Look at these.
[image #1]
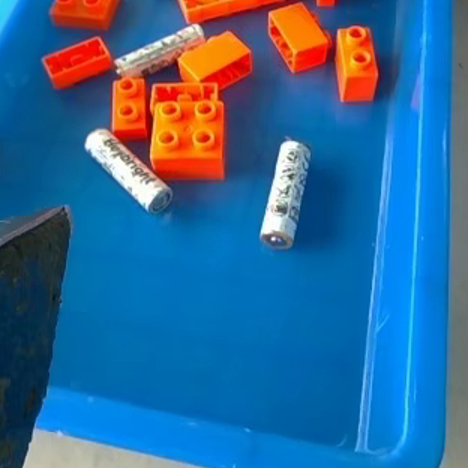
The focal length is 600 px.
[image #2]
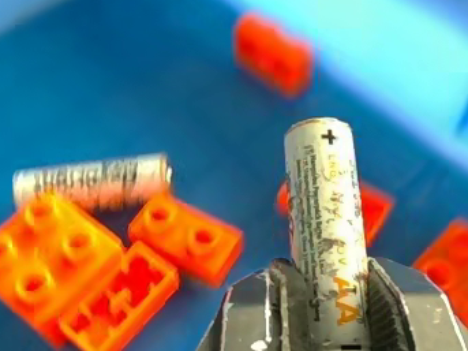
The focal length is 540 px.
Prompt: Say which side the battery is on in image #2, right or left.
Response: right

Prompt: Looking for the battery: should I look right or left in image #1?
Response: left

